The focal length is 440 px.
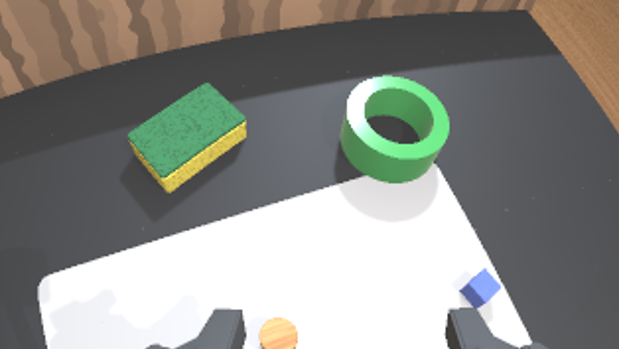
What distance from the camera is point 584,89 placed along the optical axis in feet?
1.930

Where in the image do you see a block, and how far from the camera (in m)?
[480, 288], 0.384 m

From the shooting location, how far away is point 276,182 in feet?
1.497

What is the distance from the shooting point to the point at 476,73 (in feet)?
1.875

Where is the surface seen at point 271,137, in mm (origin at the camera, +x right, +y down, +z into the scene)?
(-42, -41, 485)

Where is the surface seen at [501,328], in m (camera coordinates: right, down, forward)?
(0.189, 0.151, 0.390)

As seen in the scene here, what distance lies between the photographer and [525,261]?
430 mm

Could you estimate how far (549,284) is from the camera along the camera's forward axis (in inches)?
16.42

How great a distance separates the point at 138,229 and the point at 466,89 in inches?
17.05

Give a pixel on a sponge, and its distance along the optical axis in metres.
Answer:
[188, 137], 0.435 metres

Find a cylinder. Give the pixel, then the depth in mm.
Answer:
(278,338), 343 mm

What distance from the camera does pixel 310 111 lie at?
1.668 ft

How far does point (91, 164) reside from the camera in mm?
450

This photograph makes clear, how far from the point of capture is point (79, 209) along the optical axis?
1.381 ft
